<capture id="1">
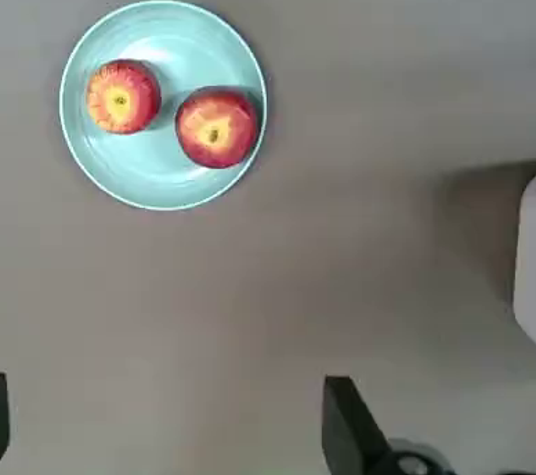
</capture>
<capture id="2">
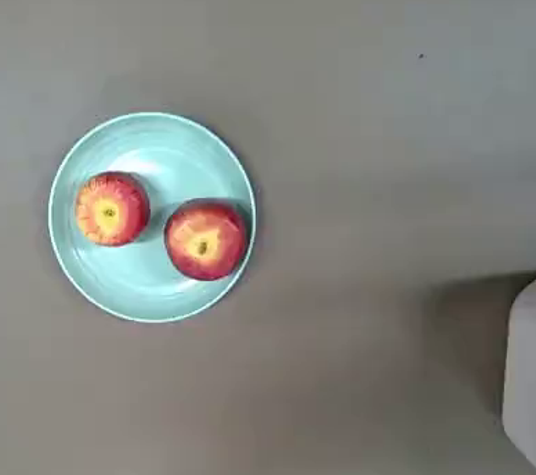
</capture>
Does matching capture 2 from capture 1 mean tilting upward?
yes

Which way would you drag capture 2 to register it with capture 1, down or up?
up

